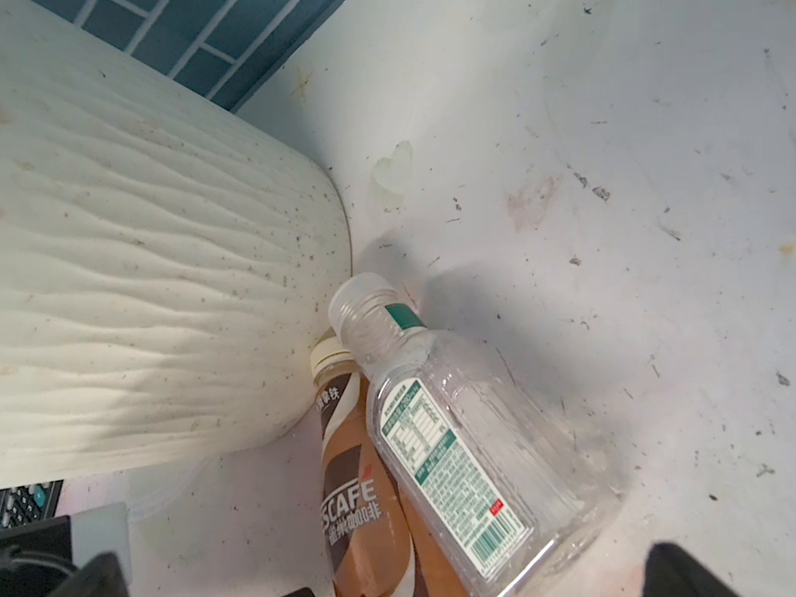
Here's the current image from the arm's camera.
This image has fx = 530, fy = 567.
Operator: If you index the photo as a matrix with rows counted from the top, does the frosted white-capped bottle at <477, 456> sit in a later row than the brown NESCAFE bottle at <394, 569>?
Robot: no
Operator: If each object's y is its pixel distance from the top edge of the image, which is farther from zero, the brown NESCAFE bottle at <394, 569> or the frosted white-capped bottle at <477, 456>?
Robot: the brown NESCAFE bottle
